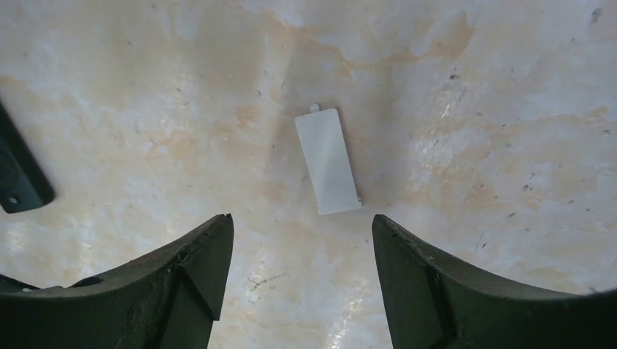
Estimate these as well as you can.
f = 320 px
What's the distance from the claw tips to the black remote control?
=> about 0.20 metres
